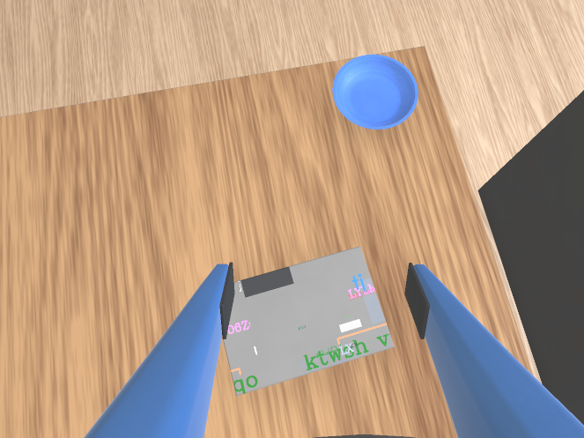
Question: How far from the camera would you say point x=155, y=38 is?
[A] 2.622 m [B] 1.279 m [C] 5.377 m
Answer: B

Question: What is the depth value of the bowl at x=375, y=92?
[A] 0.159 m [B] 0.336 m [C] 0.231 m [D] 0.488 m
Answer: D

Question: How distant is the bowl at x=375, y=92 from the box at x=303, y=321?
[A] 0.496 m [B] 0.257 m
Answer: B

